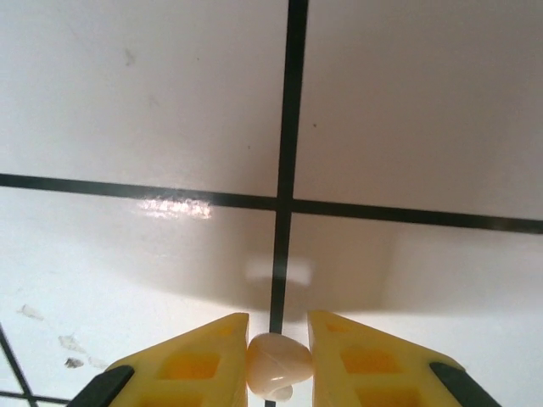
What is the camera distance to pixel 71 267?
10.2cm

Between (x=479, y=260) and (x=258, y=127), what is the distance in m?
0.066

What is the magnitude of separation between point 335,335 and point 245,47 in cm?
6.5

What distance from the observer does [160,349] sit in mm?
70

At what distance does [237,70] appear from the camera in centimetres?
7.1

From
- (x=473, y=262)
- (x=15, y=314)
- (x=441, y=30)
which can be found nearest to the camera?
(x=441, y=30)

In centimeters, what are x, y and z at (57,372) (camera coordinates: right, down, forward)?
(-8.3, 6.4, 12.8)

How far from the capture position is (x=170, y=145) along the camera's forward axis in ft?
0.264

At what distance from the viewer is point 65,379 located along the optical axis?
0.426 ft

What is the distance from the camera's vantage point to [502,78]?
0.218 ft

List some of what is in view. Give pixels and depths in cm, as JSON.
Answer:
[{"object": "cream earbud", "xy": [277, 367], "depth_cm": 9.2}]

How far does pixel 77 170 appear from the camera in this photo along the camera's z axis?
0.086 m

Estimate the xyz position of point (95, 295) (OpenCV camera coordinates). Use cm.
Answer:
(-5.6, 2.8, 10.7)

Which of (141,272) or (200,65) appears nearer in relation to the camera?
(200,65)

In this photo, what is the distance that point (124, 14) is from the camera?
6.8 centimetres

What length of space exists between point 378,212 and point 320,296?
0.031 m

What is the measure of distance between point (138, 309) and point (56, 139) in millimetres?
57

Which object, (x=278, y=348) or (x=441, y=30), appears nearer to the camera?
(x=441, y=30)
